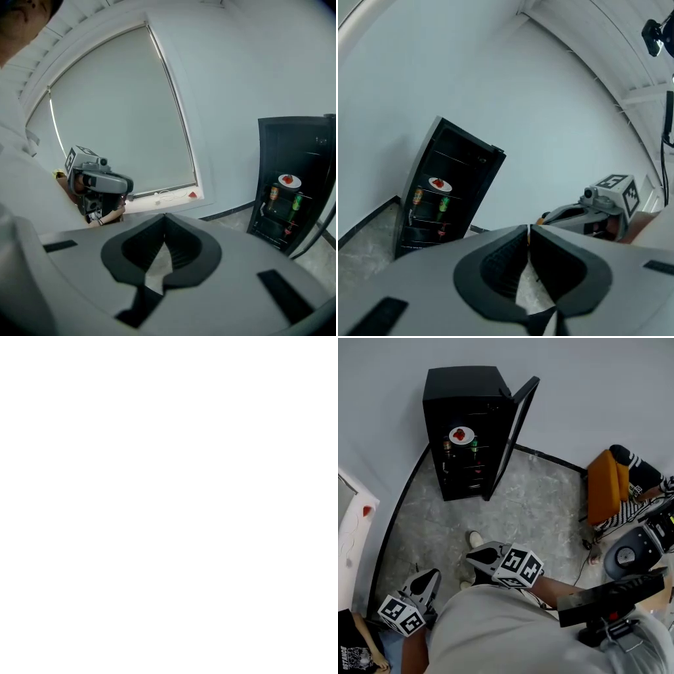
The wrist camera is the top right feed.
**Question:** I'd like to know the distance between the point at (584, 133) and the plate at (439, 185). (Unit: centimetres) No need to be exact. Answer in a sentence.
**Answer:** From the point at (584, 133) to the plate at (439, 185) it is 161 centimetres.

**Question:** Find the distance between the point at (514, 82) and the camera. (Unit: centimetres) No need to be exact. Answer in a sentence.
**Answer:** The range from the camera to the point at (514, 82) is 117 centimetres.

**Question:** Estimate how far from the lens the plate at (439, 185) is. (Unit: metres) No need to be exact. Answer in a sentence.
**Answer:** From the viewpoint of this photo, the plate at (439, 185) is 0.77 metres away.

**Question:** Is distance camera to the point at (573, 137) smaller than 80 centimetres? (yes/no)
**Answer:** no

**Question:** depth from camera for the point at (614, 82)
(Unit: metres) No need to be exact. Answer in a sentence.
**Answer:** The point at (614, 82) has a depth from the camera of 1.11 metres.

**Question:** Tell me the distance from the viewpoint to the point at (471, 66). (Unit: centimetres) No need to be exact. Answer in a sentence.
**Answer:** The camera is separated from the point at (471, 66) by 106 centimetres.

